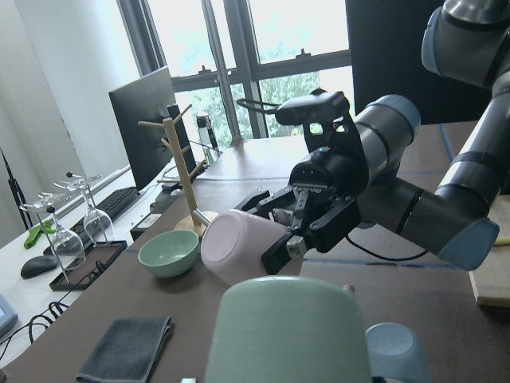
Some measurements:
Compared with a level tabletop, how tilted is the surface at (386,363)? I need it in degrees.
27
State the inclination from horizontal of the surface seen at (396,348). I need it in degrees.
4
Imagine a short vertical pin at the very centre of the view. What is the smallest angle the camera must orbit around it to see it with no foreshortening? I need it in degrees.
25
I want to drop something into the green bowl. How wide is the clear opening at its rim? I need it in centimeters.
12.4
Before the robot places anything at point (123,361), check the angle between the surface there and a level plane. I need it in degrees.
2
